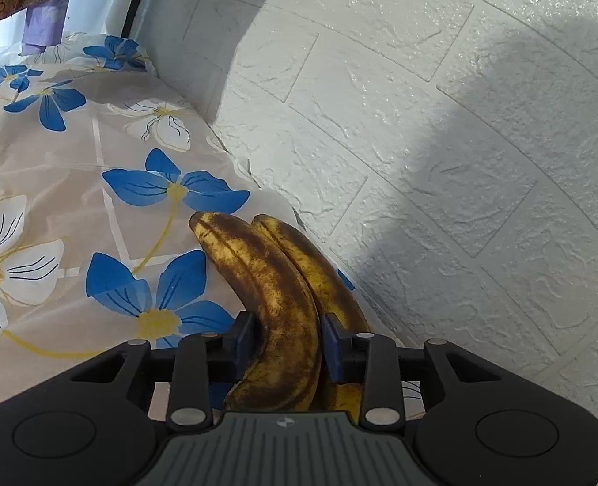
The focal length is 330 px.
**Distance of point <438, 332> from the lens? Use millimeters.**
226mm

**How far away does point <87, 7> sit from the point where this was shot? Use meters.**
0.31m

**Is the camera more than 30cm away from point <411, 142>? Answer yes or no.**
No

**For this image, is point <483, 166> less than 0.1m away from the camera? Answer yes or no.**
No

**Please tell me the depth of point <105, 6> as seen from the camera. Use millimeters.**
333mm

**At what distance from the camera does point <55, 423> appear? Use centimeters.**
4cm

